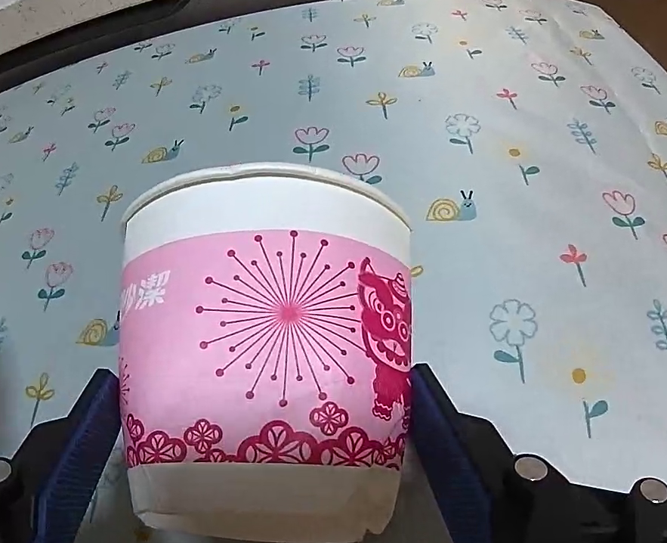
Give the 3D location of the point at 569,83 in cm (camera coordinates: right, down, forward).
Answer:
(12.6, -9.5, 20.9)

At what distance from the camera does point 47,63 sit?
0.308 metres

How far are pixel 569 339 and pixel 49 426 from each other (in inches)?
5.62

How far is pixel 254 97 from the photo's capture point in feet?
0.749

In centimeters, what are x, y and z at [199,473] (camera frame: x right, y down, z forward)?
(-2.8, 4.4, 9.2)

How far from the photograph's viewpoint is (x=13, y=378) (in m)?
0.145

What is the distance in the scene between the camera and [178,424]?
0.312ft

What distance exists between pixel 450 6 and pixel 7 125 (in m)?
0.323

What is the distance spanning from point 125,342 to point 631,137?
0.730 feet

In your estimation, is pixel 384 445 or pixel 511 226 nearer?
pixel 384 445

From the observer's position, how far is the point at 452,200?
6.74 inches

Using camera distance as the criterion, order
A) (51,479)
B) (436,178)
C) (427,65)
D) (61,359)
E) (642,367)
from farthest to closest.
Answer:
(427,65), (436,178), (61,359), (642,367), (51,479)

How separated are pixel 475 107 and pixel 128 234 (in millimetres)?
162

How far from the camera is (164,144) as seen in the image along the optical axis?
0.706ft

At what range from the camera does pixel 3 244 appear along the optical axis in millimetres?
191

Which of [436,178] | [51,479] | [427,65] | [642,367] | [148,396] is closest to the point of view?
[51,479]

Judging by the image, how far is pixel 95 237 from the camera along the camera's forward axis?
0.602ft

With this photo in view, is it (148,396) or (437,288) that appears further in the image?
(437,288)

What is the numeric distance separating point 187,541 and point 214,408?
5.0 centimetres

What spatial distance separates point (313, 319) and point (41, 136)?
24.8cm

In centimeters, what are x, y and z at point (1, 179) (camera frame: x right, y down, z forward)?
(-19.8, -5.5, 22.7)

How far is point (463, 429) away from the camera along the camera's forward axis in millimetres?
92

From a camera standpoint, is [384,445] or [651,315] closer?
[384,445]
